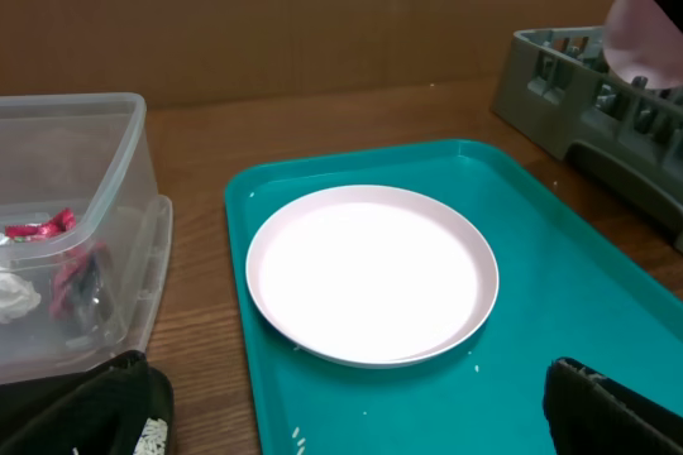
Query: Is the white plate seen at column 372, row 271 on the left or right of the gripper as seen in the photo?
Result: Right, that's it.
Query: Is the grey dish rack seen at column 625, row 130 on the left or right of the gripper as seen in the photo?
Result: Right, that's it.
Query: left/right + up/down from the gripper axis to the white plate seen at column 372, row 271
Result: The gripper should go 0.018 m to the right and 0.099 m down.
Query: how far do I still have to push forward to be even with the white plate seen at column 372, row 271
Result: Approx. 0.203 m.
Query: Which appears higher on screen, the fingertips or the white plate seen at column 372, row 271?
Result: The white plate seen at column 372, row 271 is higher in the picture.
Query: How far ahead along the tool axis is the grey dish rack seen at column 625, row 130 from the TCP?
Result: I'd say 0.338 m.
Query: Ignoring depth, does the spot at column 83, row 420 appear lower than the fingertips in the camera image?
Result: Yes.
